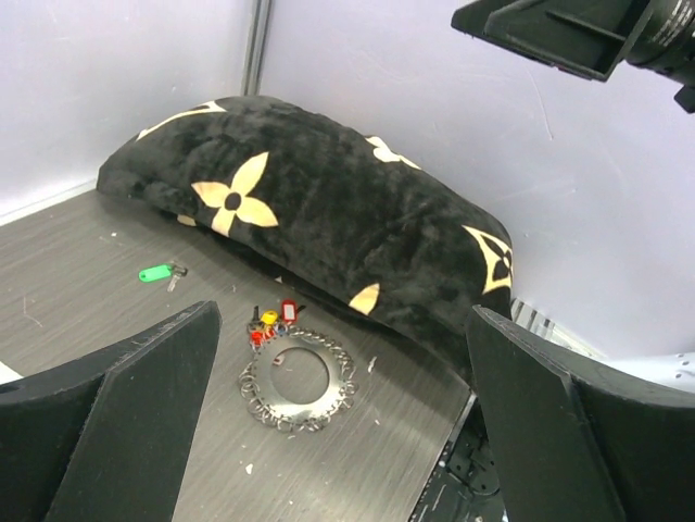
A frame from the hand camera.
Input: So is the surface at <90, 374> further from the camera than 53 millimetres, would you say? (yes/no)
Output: Yes.
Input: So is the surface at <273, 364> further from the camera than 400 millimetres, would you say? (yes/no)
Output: Yes.
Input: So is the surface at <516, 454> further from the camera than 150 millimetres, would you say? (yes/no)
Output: No.
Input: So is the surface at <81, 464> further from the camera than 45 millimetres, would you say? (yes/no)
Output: Yes.
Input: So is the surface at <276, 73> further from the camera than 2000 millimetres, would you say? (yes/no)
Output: No.
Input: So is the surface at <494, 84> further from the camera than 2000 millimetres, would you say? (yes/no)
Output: No.
